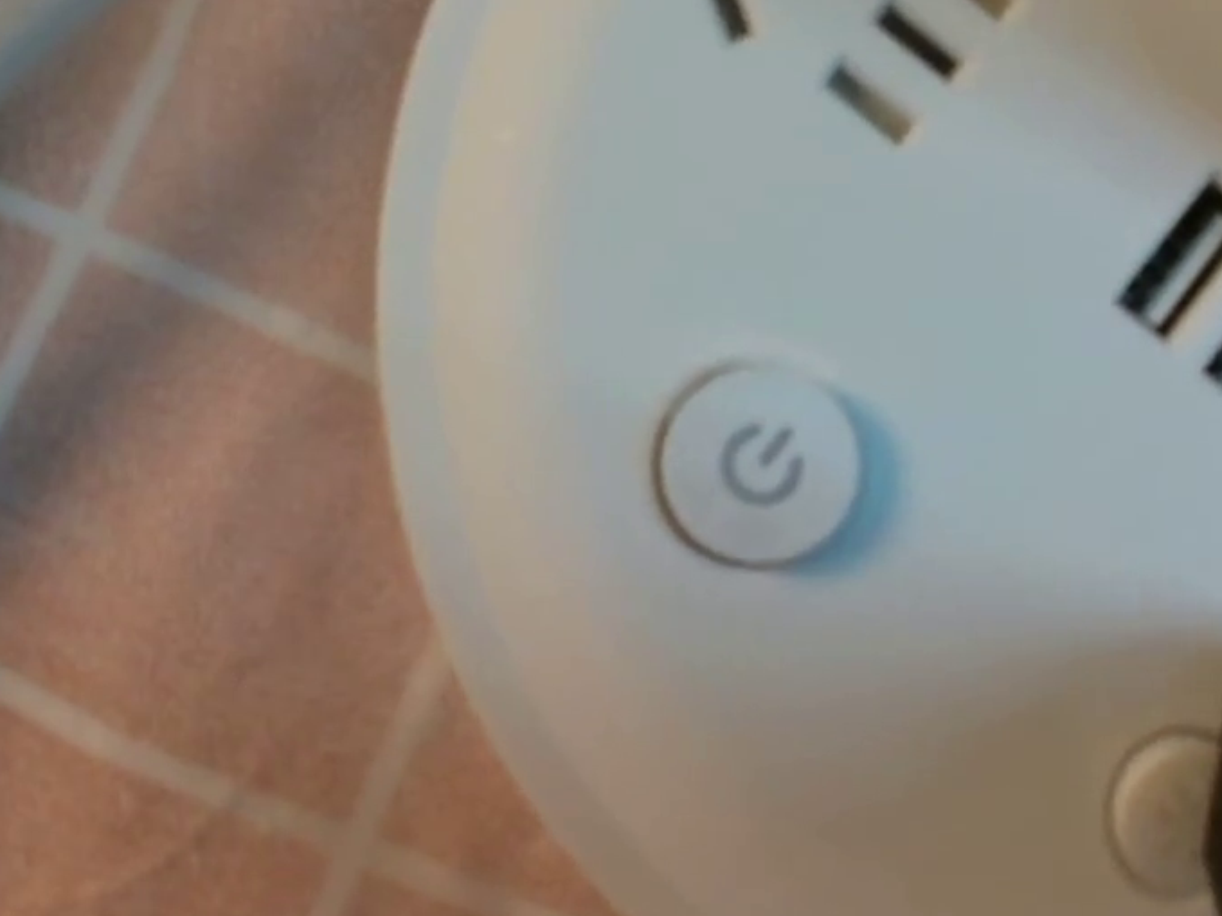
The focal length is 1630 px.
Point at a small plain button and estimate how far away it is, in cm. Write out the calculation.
Pixel: (1156, 796)
Opposite edges: (1152, 894), (1167, 733)
Size in pixels = √((1167 - 1152)² + (894 - 733)²) = 162 px
Physical size ≈ 1.2 cm
Distance from the camera = focal length × physical size / size in pixels = 1630 × 1.2 / 162 = 12.1 cm
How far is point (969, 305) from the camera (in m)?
0.124
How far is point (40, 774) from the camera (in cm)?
14.5
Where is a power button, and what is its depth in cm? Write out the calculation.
Pixel: (758, 468)
Opposite edges: (657, 466), (861, 466)
Size in pixels = 861 - 657 = 204 px
Physical size ≈ 1.5 cm
Distance from the camera = focal length × physical size / size in pixels = 1630 × 1.5 / 204 = 12.0 cm
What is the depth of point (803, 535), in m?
0.120
